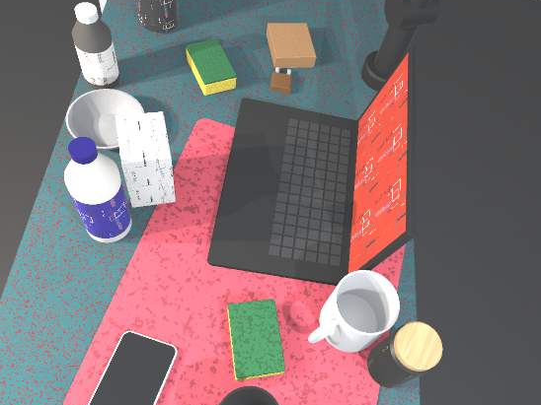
What's the camera's distance to the sponge near <255, 339>? Answer: Around 70.2 centimetres
Am I right that the bottle near <97, 191> is closer to the camera than the spot at pixel <411, 300>, or not? Reply YES or NO. Answer: YES
Tell me how far into the scene the bowl near <100, 115> sits, measured from the camera. Answer: Around 87.5 centimetres
